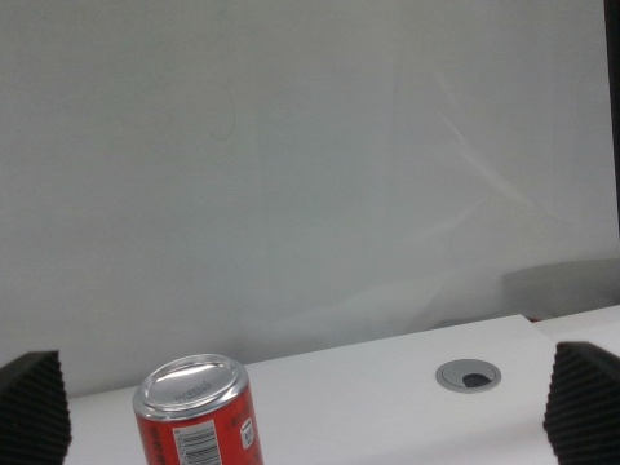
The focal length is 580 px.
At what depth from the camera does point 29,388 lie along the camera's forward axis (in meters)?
0.10

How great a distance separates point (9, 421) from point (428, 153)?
1.908ft

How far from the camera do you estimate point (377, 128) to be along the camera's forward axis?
61.3cm

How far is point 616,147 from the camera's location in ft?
1.42

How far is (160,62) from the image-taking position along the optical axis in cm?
54.1

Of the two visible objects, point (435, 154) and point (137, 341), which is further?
point (435, 154)

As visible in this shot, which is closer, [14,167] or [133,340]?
[14,167]

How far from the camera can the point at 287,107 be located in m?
0.58

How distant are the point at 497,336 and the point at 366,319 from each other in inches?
5.48

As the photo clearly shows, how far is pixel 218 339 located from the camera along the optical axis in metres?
0.62

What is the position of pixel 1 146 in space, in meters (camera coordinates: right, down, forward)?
(-0.282, -0.079, 0.524)

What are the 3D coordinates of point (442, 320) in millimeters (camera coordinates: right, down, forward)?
(154, 103, 690)

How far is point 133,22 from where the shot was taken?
0.53 m

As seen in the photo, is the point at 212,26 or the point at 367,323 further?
the point at 367,323

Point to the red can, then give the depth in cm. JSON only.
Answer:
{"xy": [199, 413], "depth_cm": 26.1}

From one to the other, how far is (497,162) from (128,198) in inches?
15.80

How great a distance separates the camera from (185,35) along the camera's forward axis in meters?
0.54

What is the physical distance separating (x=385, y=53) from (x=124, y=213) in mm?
306
